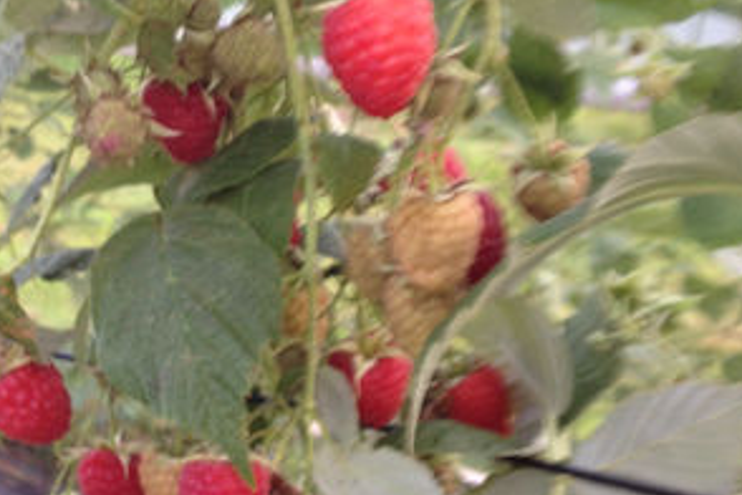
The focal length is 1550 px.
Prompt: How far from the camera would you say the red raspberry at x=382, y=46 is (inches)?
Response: 11.4 in

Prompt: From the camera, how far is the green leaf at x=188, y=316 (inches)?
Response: 12.1 in

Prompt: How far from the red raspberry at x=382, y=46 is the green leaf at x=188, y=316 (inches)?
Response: 2.6 in

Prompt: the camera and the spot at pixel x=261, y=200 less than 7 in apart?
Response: No

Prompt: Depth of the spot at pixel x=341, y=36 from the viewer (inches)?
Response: 11.4 in

